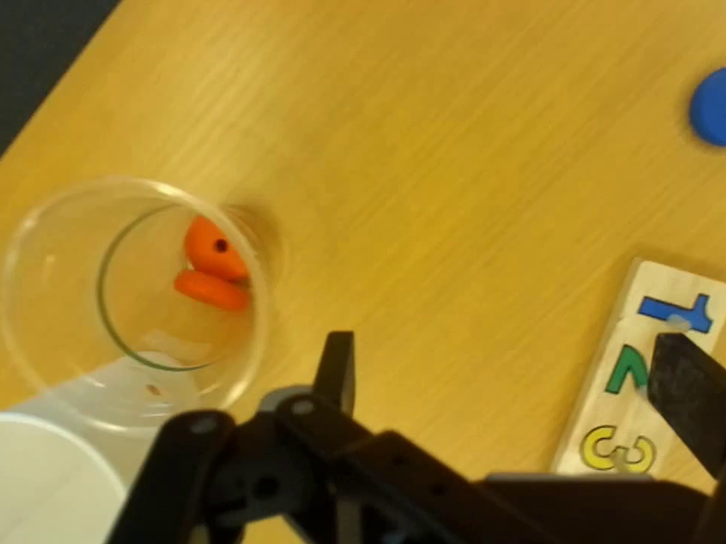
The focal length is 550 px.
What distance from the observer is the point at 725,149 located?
270mm

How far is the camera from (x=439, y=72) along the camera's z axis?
0.910ft

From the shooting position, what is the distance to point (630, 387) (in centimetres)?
28.7

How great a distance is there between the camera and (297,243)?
0.988 feet

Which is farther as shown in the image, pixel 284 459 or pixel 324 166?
pixel 324 166

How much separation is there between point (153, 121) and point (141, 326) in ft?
0.366

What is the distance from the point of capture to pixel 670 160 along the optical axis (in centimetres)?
27.4

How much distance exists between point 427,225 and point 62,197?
16.5 cm

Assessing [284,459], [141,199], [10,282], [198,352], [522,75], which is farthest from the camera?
[198,352]

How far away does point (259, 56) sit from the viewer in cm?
28.4

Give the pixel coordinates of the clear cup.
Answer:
(28, 318)

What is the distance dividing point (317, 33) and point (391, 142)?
6.4cm

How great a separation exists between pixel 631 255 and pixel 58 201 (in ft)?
0.864

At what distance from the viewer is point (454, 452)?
316 mm

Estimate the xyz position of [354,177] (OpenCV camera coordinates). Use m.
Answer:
(-0.004, -0.050, 0.291)

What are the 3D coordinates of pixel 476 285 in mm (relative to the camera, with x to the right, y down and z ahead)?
(61, 7, 296)

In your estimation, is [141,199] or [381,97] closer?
[141,199]

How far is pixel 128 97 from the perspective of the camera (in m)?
0.294
